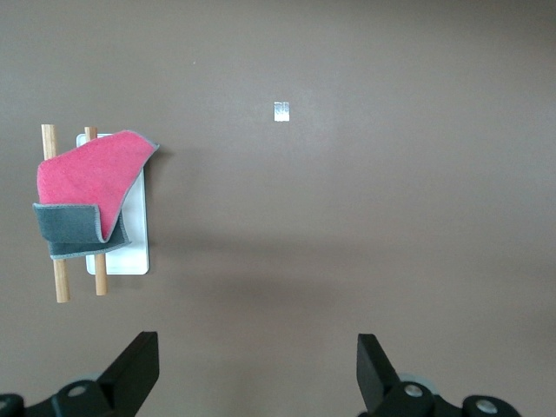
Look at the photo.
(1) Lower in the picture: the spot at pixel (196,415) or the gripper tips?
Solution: the spot at pixel (196,415)
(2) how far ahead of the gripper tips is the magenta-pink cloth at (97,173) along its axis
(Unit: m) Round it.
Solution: 0.31 m
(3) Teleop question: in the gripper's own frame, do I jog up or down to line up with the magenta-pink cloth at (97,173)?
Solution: up
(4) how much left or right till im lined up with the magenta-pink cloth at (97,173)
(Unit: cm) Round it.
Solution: 24 cm to the left
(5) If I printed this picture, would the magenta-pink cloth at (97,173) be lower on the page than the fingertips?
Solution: no
